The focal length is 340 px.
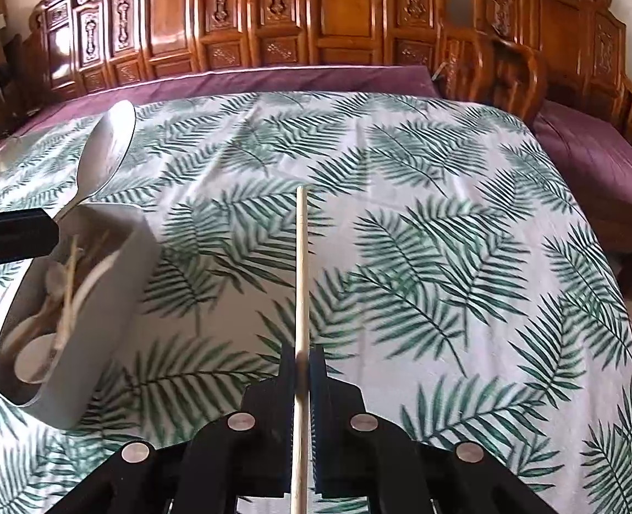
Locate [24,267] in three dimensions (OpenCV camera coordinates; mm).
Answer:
(-371, 8, 314)

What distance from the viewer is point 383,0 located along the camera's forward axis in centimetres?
91.1

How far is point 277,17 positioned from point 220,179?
990 millimetres

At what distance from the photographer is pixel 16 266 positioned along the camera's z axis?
0.31m

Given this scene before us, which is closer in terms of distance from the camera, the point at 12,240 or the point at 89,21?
the point at 12,240

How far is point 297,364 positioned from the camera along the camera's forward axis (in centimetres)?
11.1

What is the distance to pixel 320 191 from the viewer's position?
1.211 feet

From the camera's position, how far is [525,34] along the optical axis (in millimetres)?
852

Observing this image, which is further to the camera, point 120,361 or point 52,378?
point 120,361

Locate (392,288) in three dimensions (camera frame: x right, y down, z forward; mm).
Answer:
(64, 26, 278)

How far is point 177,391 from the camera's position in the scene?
220mm

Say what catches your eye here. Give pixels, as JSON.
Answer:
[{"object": "wooden chopstick", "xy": [301, 286]}]

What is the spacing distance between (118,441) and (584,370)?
0.38m

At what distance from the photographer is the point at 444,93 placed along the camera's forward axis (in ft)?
2.87

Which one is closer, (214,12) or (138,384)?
(138,384)

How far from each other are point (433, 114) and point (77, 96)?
168.3 centimetres

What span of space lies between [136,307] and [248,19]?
1.20 metres

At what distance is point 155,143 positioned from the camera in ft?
1.59
